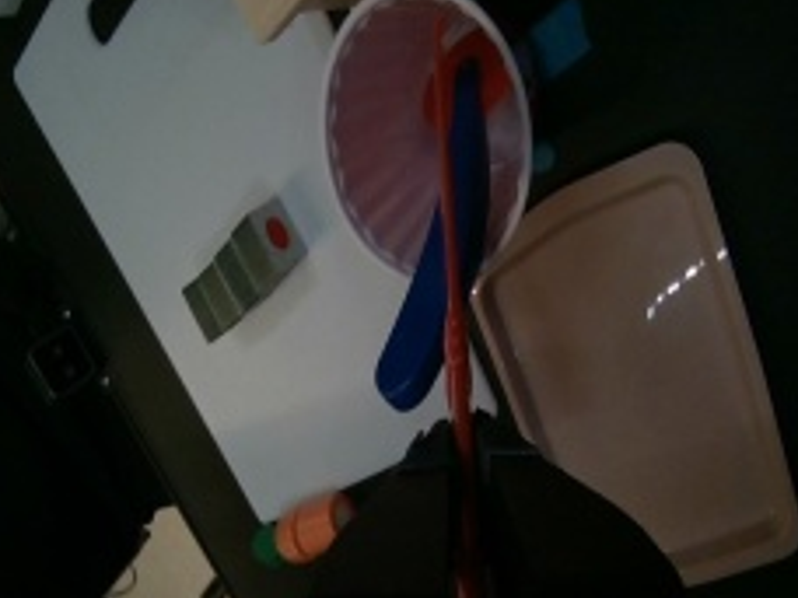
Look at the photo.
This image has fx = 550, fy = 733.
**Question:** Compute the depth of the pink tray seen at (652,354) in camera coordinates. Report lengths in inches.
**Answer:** 13.5 inches

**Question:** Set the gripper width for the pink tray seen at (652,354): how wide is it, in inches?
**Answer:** 5.9 inches

